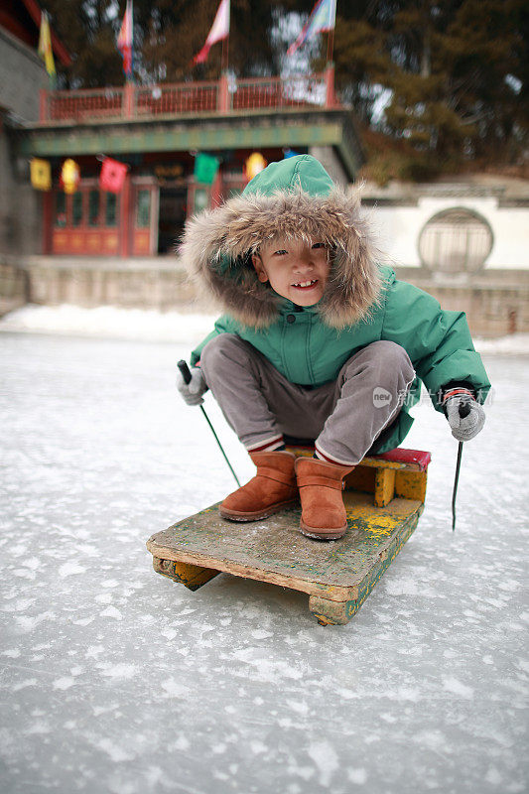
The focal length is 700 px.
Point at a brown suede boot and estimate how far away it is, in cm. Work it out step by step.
Location: (322, 498)
Edges: (317, 459), (327, 539)
Apparent size = sqrt((327 - 317)**2 + (539 - 459)**2) = 81 px
True size ~ 15.8 cm
Depth = focal length * true size / apparent size = 700 * 15.8 / 81 = 136.5 cm
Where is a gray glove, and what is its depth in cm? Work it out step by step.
Location: (467, 421)
Edges: (457, 394), (472, 438)
Apparent size = sqrt((472 - 457)**2 + (438 - 394)**2) = 46 px
True size ~ 9.2 cm
Depth = focal length * true size / apparent size = 700 * 9.2 / 46 = 140.0 cm
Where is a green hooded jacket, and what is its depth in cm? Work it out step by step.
Location: (344, 295)
Edges: (207, 211), (481, 399)
Apparent size = sqrt((481 - 207)**2 + (399 - 211)**2) = 332 px
True size ~ 71.1 cm
Depth = focal length * true size / apparent size = 700 * 71.1 / 332 = 149.9 cm
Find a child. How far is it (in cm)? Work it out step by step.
Location: (318, 342)
Edges: (264, 170), (344, 530)
Apparent size = sqrt((344 - 264)**2 + (530 - 170)**2) = 369 px
True size ~ 78.8 cm
Depth = focal length * true size / apparent size = 700 * 78.8 / 369 = 149.5 cm
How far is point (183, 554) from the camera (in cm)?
123.9
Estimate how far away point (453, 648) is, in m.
1.168
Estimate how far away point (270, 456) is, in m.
1.509
